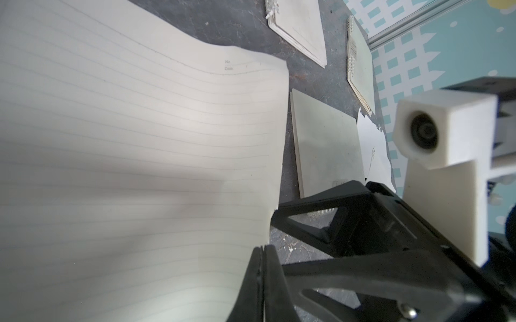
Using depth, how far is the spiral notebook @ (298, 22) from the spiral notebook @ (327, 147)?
18.1 cm
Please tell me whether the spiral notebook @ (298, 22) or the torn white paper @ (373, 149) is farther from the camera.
the torn white paper
